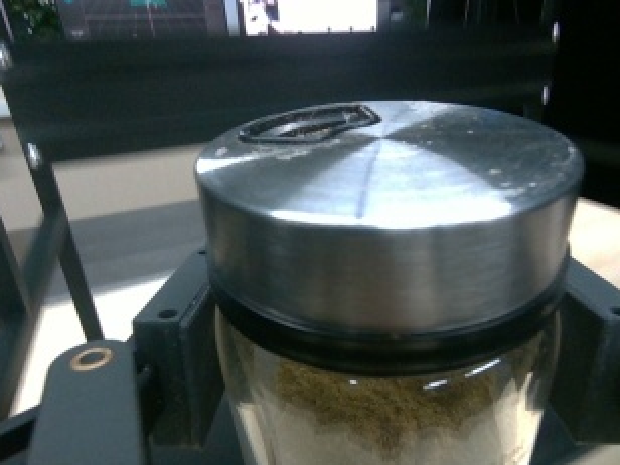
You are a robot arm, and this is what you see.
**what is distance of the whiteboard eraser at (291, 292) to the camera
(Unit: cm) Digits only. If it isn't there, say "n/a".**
n/a

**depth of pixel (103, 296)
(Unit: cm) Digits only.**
40.7

